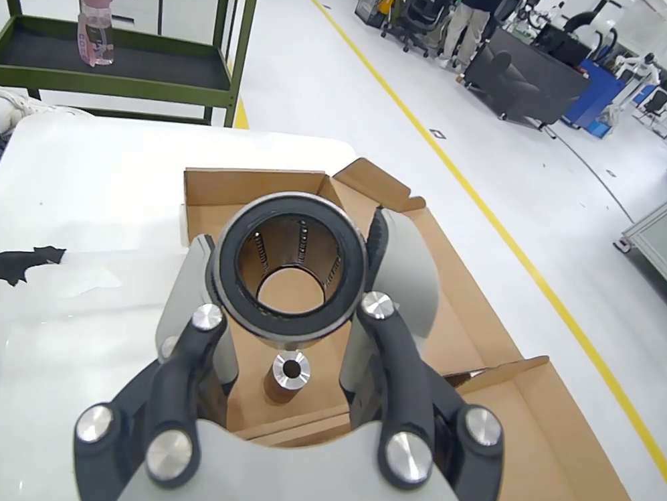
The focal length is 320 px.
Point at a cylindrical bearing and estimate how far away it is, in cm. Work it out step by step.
Position in the image: (289, 372)
Edges: (271, 365), (302, 387)
Size in pixels = sqrt((302 - 271)**2 + (387 - 365)**2) = 38 px
Physical size ~ 3.6 cm
Depth = focal length * physical size / size in pixels = 320 * 3.6 / 38 = 30.3 cm
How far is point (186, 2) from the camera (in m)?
1.578
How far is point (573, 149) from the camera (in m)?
2.949
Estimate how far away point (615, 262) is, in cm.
185.9
